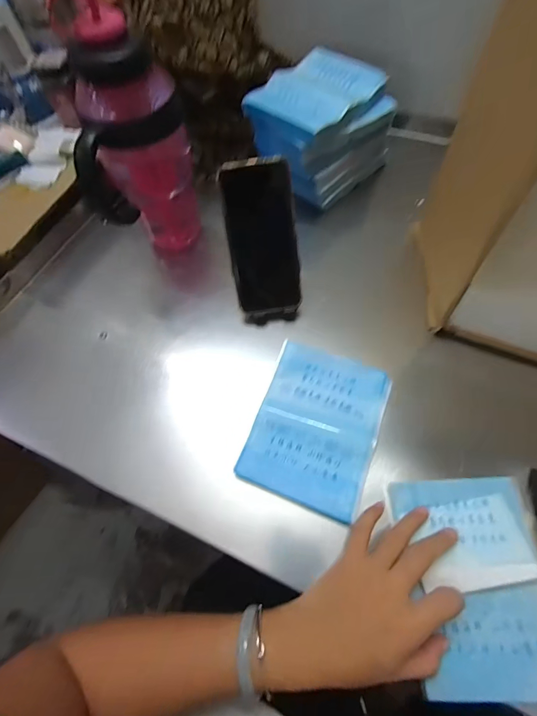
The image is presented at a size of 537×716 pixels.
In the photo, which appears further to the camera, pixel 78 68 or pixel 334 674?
pixel 78 68

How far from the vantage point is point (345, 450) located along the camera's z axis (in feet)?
1.148

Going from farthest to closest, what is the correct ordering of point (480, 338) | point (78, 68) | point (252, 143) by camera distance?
point (252, 143) > point (480, 338) > point (78, 68)

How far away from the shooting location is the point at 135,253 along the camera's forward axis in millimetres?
657

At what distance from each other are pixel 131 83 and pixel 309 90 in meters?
0.246

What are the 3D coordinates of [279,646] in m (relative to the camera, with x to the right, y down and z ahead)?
(0.008, 0.221, 0.267)

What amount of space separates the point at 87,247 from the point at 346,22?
0.577m

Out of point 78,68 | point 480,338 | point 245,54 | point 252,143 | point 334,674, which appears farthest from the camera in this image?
point 252,143

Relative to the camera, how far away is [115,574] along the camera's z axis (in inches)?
38.15

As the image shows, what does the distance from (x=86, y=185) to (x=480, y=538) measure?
50.7 centimetres

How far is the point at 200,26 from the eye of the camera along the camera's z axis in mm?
420

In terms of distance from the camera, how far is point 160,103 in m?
0.342

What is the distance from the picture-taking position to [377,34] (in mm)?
587

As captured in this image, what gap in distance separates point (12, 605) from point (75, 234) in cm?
106.1

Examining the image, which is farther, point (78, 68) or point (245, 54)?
point (245, 54)

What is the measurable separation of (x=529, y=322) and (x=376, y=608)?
0.392 meters

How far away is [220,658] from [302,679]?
0.275 ft

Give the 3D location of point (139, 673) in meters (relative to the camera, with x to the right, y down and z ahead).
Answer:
(-0.100, 0.245, 0.271)

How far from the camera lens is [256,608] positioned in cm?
29.7

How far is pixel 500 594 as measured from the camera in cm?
30.3

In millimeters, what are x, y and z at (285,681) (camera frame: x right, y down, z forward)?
(13, 240, 258)

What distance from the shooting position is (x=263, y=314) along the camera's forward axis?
431 millimetres

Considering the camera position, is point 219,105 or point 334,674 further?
point 219,105
